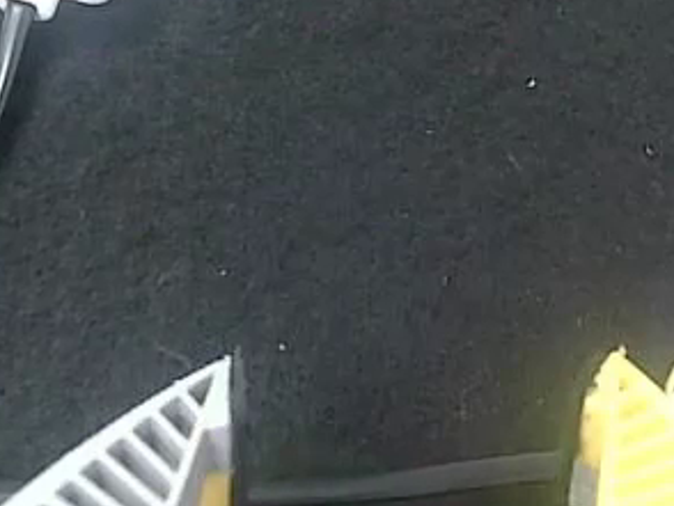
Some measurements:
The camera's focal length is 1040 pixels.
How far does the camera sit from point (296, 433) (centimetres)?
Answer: About 17.8 cm from the camera.
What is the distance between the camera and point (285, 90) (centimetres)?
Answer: The camera is 20.8 cm from point (285, 90).
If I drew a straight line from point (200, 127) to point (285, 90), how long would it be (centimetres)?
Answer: I'd say 1.9 cm.
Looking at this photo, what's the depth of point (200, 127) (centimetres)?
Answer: The depth is 20.0 cm.
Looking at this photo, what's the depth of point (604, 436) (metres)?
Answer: Roughly 0.115 m from the viewpoint.
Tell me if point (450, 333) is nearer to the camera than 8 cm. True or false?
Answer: false
